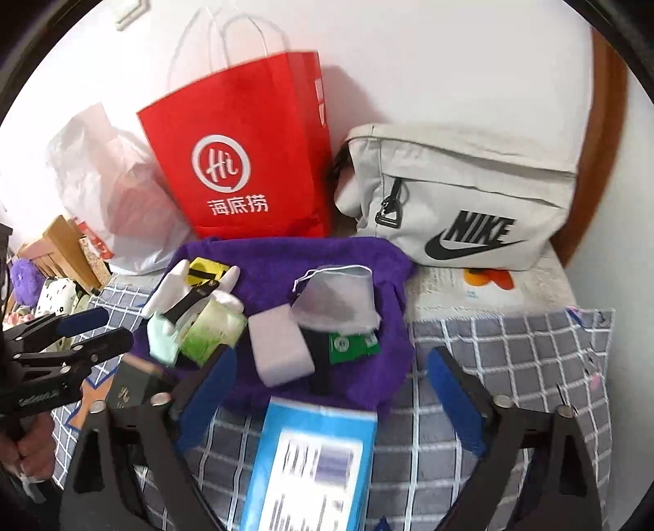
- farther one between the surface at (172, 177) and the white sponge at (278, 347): the surface at (172, 177)
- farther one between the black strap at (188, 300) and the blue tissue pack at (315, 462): the black strap
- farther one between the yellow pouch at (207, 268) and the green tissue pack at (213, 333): the yellow pouch
